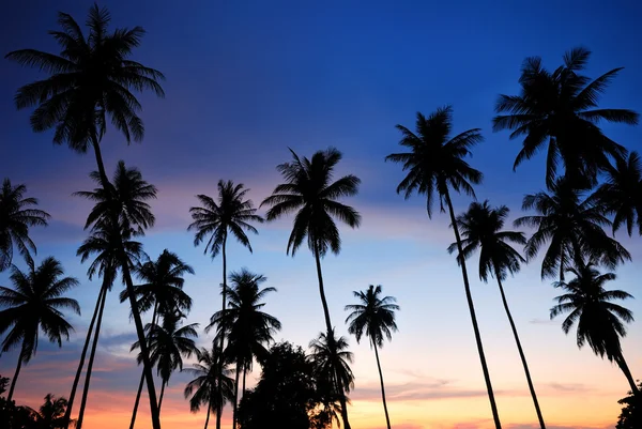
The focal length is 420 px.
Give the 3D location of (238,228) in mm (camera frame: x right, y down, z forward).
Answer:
(-7818, 1311, 39750)

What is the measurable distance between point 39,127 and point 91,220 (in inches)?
462

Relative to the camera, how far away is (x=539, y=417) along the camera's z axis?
3216 cm

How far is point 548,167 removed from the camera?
25141 millimetres

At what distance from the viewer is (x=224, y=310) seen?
125 feet

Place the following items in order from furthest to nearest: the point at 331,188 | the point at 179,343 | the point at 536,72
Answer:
the point at 179,343 → the point at 331,188 → the point at 536,72

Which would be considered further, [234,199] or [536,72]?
[234,199]

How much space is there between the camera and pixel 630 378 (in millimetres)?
29625

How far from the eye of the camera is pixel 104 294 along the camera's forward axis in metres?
34.1

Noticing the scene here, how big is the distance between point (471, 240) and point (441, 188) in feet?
36.4

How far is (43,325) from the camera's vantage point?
126 feet

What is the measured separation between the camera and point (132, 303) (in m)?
20.3

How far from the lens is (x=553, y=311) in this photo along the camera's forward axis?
38625 millimetres

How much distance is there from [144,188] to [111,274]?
853cm

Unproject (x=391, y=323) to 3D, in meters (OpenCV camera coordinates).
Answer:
(8.95, 13.94, 53.84)

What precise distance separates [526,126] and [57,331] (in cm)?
4218

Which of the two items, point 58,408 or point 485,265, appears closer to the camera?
point 58,408

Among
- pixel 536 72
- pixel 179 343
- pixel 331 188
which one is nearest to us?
pixel 536 72

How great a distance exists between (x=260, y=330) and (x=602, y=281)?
30.7 metres

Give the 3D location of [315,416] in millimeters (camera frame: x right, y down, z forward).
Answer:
(-383, 13153, 27422)

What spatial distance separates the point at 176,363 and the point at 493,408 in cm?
3540

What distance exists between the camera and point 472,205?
126ft

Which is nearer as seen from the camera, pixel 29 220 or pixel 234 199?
pixel 29 220
